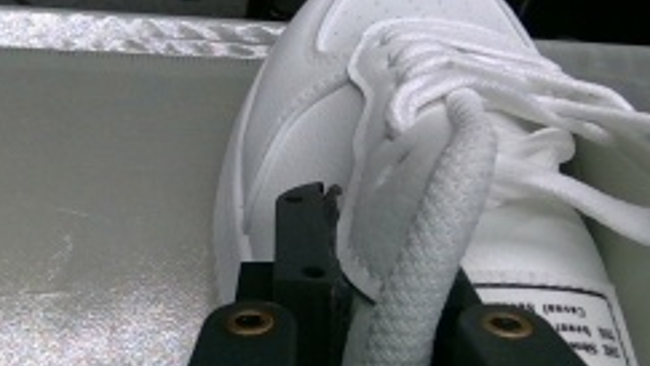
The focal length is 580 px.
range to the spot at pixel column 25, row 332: 150 mm
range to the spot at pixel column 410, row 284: 80 mm
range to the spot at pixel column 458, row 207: 83 mm
